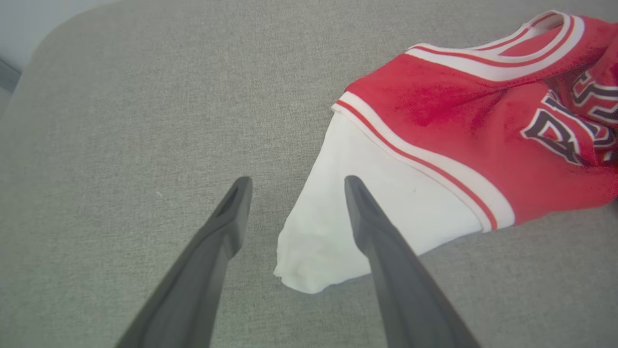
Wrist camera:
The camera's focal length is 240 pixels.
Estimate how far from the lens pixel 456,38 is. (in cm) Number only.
22.3
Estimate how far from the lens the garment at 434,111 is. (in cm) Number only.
18.2
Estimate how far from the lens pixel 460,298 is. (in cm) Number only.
14.9
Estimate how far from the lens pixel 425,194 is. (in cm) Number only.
14.8
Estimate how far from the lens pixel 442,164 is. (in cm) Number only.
15.2
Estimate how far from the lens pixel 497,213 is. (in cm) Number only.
13.6
